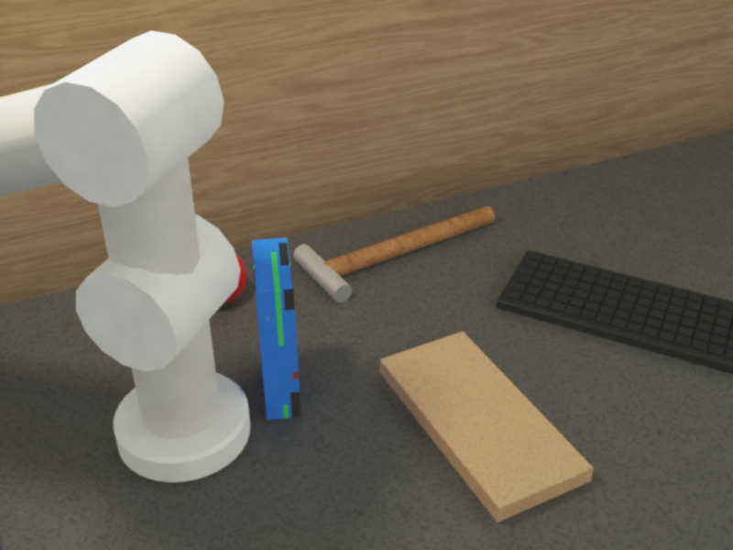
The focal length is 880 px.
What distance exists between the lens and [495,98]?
1.645m

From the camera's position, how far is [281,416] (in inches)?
37.72

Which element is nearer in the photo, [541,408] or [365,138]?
[541,408]

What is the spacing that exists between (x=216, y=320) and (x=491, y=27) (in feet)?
2.585

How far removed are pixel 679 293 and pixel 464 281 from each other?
0.274m

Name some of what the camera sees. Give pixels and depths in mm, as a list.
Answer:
- hammer [383,251]: 1192 mm
- box [277,327]: 887 mm
- keyboard [623,309]: 1094 mm

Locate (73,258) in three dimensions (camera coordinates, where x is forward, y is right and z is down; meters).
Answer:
(1.451, -0.483, -0.028)

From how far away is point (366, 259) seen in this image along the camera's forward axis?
1.179m

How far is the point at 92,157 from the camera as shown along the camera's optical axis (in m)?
0.689

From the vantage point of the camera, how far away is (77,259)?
1456 mm

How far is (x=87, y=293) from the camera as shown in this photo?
2.569ft

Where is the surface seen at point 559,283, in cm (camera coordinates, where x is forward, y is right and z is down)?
(113.9, 25.0, 1.1)

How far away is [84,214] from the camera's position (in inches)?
55.81

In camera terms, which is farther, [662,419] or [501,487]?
[662,419]

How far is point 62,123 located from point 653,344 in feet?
2.332

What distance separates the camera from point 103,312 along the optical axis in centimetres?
78.8

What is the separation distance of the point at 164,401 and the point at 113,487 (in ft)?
0.358

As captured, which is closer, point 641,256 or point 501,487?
point 501,487
